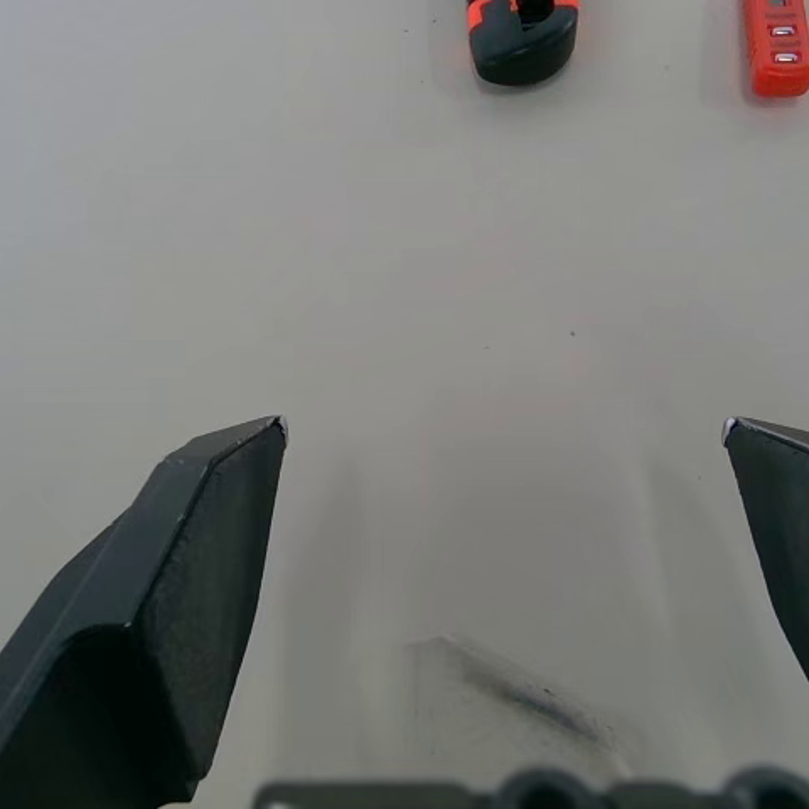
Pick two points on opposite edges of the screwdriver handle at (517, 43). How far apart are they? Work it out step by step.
Physical size ≈ 3.4 cm
Edge pixels: (469, 43), (573, 43)
Size in the image = 573 - 469 = 104 px
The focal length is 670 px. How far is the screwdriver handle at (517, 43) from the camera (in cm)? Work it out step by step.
Depth = focal length · physical size / size in the image = 670 · 3.4 / 104 = 21.9 cm
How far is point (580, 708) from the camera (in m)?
0.139
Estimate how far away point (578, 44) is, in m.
0.230
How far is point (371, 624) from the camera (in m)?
0.150
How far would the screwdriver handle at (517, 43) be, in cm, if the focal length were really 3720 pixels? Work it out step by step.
Depth = focal length · physical size / size in the image = 3720 · 3.4 / 104 = 121.6 cm
